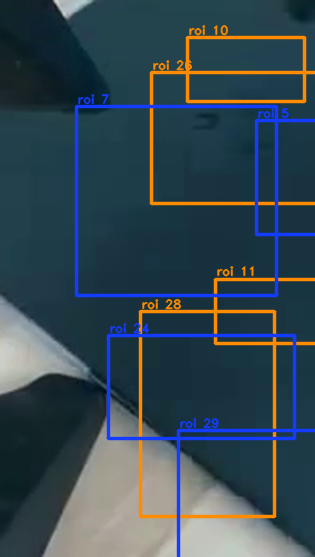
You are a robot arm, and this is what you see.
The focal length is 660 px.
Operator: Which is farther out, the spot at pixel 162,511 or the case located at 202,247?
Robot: the case located at 202,247
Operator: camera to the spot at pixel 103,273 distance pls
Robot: 11.7 cm
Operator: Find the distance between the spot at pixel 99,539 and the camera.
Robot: 9.4 cm
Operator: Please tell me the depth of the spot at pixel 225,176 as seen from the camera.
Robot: 12.5 cm
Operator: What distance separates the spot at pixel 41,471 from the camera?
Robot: 8.4 cm
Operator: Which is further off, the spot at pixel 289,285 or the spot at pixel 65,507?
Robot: the spot at pixel 289,285
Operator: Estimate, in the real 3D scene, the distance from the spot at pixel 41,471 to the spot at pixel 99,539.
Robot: 1.7 cm
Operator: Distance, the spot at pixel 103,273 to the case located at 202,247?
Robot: 1.8 cm
